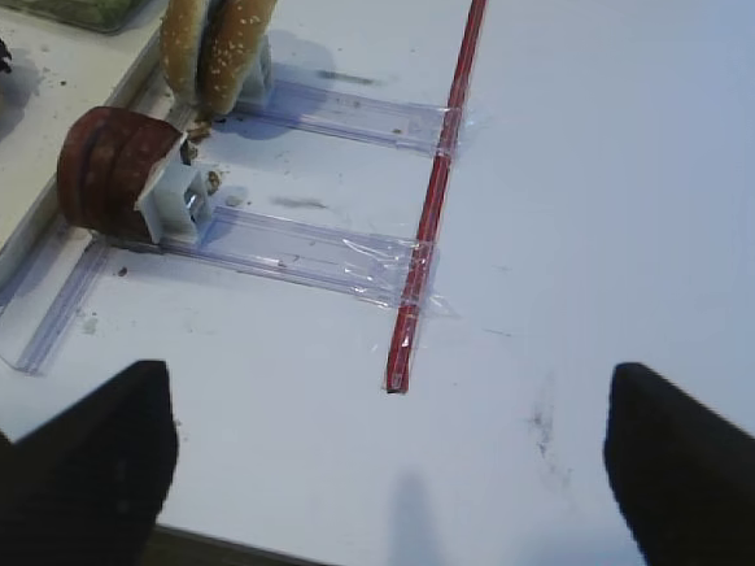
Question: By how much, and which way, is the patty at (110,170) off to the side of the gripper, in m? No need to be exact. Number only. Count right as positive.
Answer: -0.13

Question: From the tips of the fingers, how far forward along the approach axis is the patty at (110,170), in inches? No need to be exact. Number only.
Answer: 7

